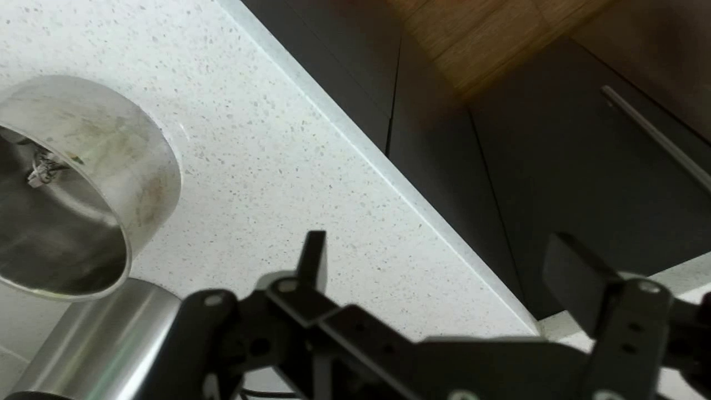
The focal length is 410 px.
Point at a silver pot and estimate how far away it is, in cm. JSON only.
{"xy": [90, 171], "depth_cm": 27.0}
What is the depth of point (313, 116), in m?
0.334
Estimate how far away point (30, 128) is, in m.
0.257
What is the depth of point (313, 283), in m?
0.124
